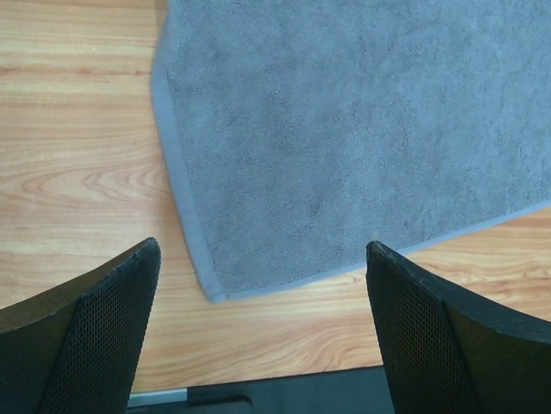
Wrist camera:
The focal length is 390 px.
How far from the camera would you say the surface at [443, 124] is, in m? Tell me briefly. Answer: The surface at [443, 124] has a depth from the camera of 0.353 meters.
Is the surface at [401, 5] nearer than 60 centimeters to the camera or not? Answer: Yep.
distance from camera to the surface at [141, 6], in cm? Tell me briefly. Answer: In this image, the depth of the surface at [141, 6] is roughly 28.7 centimeters.
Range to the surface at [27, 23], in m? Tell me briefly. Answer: Along the camera's viewing axis, the surface at [27, 23] is 0.271 meters out.
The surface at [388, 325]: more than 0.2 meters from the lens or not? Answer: Nope.
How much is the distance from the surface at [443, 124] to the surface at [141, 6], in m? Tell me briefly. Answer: The distance of the surface at [443, 124] from the surface at [141, 6] is about 0.272 meters.
